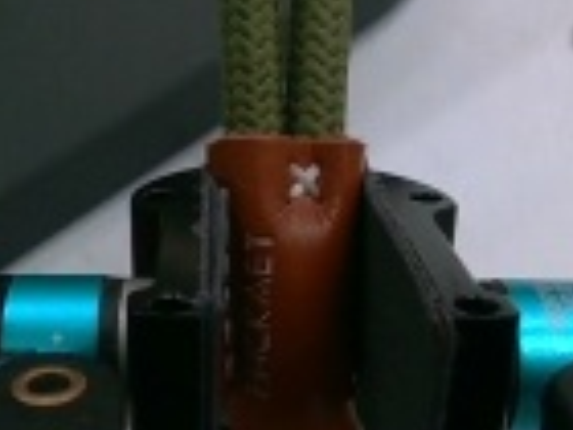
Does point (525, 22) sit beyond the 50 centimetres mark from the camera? no
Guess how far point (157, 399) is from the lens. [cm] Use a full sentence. The distance from the camera to point (157, 399) is 7.6 centimetres.
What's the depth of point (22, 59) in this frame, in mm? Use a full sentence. Looking through the camera, point (22, 59) is about 256 millimetres away.
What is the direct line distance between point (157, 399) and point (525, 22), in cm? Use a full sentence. A straight line from point (157, 399) to point (525, 22) would be 22.1 centimetres long.
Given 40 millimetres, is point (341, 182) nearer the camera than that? no
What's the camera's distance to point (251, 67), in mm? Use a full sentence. The distance from the camera to point (251, 67) is 88 millimetres.
